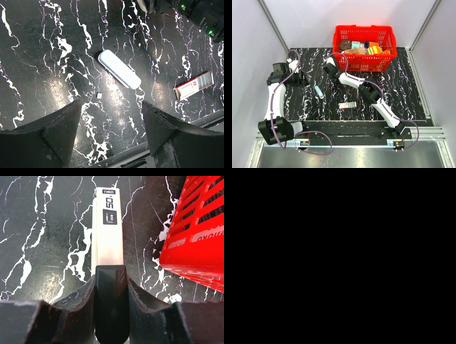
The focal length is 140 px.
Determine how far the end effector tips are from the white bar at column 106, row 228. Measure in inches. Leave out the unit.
2.2
